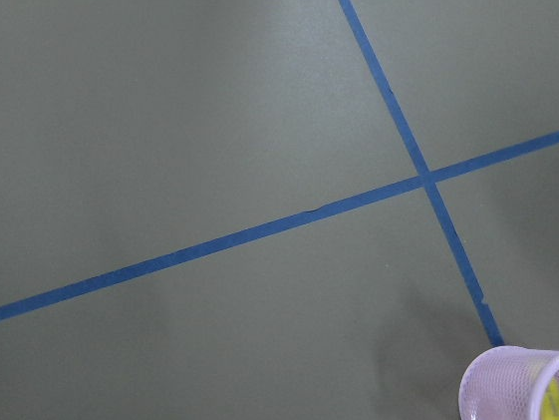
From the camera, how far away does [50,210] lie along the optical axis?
356 mm

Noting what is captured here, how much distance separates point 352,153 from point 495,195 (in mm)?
120

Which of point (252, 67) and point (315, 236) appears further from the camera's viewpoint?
point (252, 67)

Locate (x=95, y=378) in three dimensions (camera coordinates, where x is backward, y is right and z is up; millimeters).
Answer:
(-327, -132, -121)

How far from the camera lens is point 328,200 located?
1.215 ft

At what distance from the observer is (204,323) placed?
341 mm

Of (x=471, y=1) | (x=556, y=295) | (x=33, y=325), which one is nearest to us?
(x=33, y=325)

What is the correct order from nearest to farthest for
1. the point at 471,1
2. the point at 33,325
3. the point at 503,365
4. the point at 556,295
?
the point at 503,365 → the point at 33,325 → the point at 556,295 → the point at 471,1

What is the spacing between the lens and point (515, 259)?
0.366 metres

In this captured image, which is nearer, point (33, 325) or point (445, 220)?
point (33, 325)

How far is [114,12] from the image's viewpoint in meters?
0.403

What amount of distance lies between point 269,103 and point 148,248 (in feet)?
0.509

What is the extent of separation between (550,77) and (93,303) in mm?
424

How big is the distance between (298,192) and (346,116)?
0.078 meters

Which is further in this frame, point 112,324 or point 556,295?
point 556,295

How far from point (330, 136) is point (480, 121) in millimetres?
129

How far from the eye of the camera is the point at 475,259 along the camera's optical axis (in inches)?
14.37

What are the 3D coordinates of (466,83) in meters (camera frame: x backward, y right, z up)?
(-0.404, 0.161, 0.109)

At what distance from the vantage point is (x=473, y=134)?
0.392 metres

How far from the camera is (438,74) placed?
405 mm

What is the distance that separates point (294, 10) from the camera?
16.27 inches

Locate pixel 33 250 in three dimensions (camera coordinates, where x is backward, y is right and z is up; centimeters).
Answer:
(-34.7, -18.8, -3.1)

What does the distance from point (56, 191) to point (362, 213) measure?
0.243m
